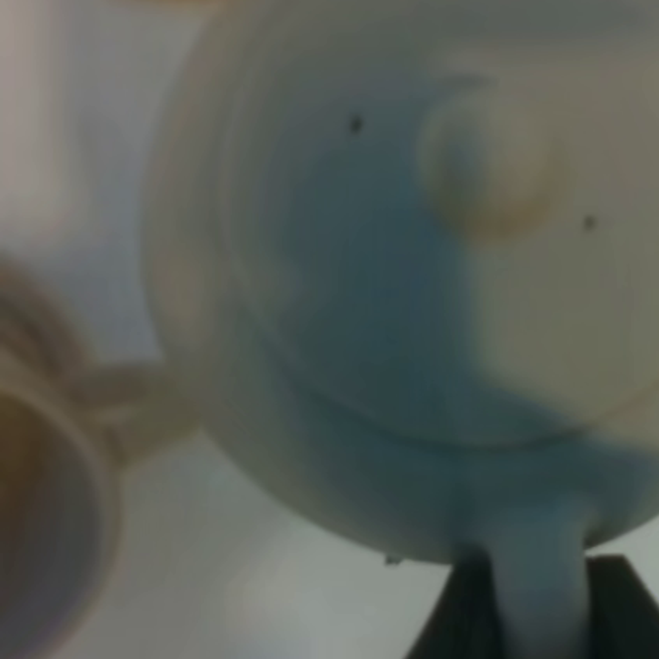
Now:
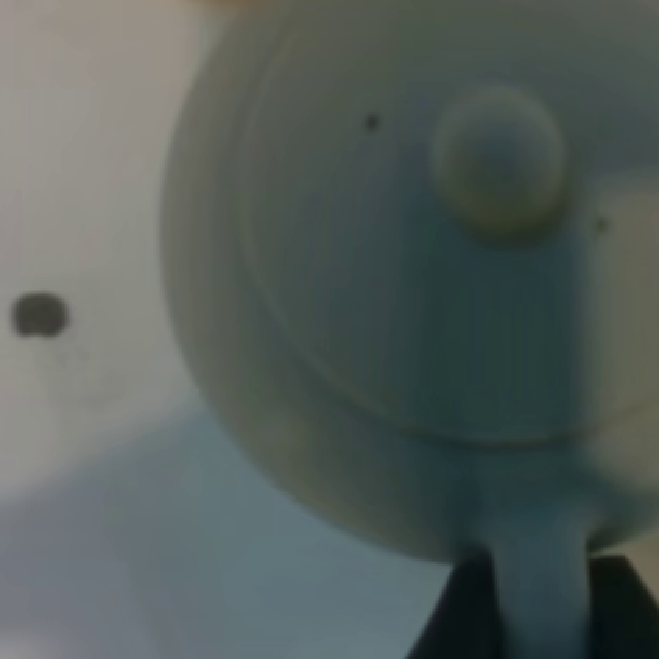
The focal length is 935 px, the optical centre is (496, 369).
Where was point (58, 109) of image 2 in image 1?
out of view
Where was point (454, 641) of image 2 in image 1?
on the gripper
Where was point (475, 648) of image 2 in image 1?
on the gripper
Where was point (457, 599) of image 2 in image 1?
on the gripper
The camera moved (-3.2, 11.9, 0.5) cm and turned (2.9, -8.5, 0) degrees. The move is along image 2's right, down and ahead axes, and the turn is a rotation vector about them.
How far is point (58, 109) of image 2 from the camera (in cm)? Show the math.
Same point in image 1: out of view, so can't triangulate
Estimated depth ≈ 14.7 cm
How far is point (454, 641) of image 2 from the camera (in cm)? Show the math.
Same point in image 1: it moves with the camera, so can't triangulate
Estimated depth ≈ 9.5 cm
